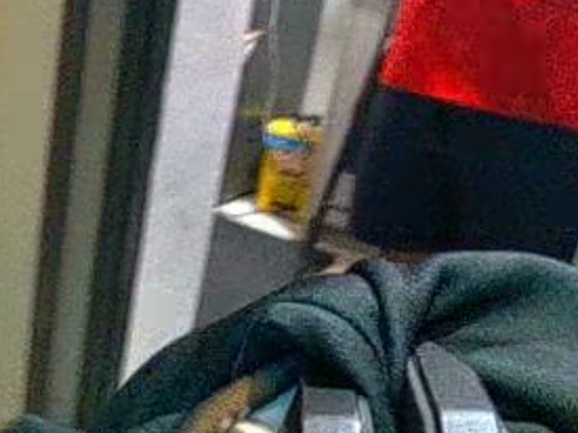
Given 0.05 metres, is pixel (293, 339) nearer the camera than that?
No

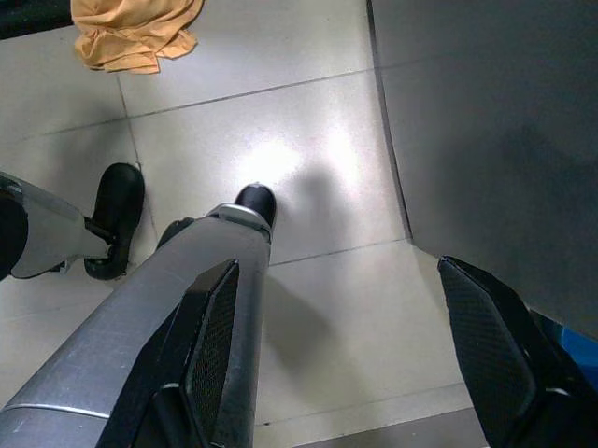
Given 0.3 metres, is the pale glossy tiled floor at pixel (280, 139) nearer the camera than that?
No

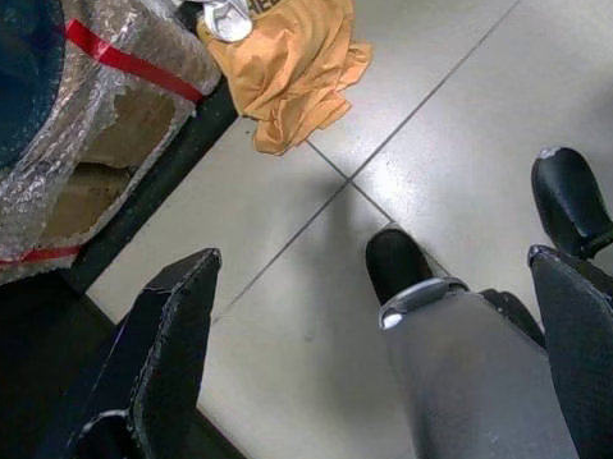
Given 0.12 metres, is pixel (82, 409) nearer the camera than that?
Yes

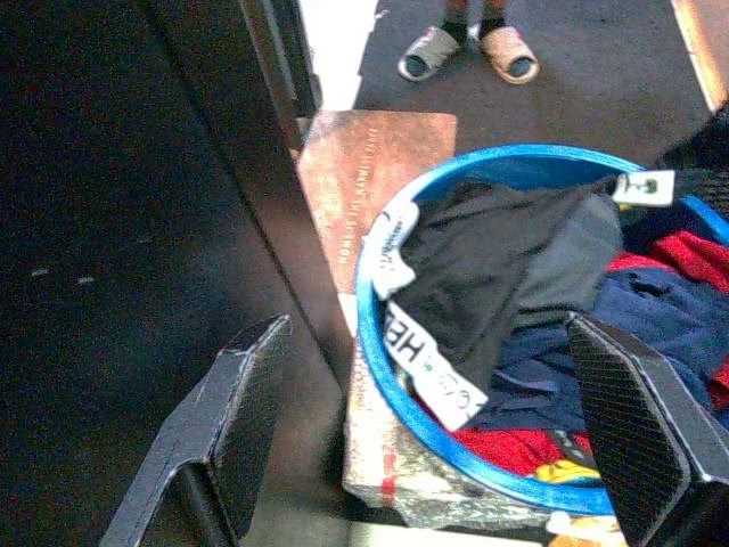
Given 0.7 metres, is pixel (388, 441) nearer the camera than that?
Yes

